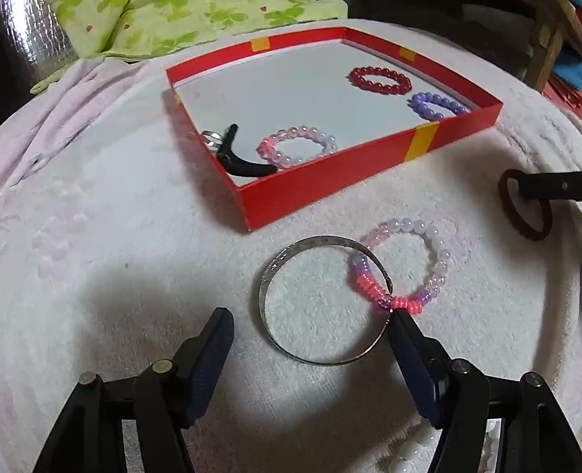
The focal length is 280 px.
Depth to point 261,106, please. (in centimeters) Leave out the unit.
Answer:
21.8
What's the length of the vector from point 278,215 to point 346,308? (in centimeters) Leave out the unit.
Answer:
6.1
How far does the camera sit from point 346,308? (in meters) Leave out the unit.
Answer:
0.122
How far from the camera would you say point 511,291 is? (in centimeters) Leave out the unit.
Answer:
11.4
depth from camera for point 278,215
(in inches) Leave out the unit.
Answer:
5.8
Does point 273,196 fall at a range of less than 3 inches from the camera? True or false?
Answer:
false
